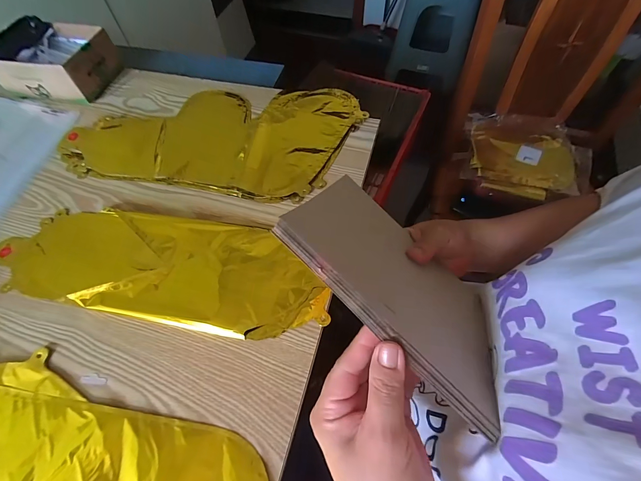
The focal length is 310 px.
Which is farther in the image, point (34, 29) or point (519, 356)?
point (34, 29)

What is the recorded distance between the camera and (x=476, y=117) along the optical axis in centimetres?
85.6

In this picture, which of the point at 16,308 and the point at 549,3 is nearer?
the point at 16,308

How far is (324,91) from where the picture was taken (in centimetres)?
52.2

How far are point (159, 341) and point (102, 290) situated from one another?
0.09 metres

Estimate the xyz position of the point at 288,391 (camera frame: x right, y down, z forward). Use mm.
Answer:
(-32, 144, 304)

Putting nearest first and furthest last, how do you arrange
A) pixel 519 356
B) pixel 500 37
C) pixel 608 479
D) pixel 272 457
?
pixel 608 479 → pixel 519 356 → pixel 272 457 → pixel 500 37

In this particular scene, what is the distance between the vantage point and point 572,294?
207 millimetres

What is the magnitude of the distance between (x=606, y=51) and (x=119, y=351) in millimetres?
1112

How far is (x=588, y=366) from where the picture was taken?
7.30 inches

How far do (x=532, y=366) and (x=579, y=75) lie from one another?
36.16 inches

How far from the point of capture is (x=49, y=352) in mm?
329

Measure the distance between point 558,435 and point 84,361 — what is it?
0.41 meters

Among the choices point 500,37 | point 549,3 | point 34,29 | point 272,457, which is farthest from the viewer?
point 500,37

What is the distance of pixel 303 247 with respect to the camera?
20.2 cm

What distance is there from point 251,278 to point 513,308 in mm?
253

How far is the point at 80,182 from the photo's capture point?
1.482ft

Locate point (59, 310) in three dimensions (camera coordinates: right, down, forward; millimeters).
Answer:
(-304, 81, 351)

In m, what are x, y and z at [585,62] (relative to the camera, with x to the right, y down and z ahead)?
(0.637, -0.431, 0.768)

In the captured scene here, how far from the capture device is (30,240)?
401 millimetres

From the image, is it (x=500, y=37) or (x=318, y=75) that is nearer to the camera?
(x=318, y=75)

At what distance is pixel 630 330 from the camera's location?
17.6cm

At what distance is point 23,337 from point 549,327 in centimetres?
50.0
